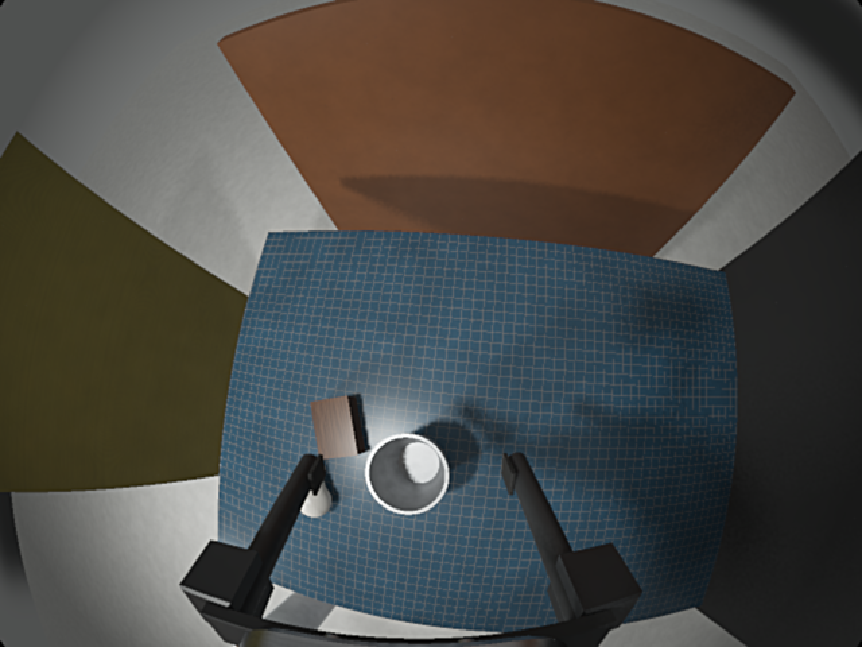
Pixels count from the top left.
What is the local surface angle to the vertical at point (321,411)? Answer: 90°
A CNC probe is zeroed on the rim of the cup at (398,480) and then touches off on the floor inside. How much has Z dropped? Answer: 0.080 m
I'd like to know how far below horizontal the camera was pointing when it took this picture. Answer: 73°
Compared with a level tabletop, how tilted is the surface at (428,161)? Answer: 90°
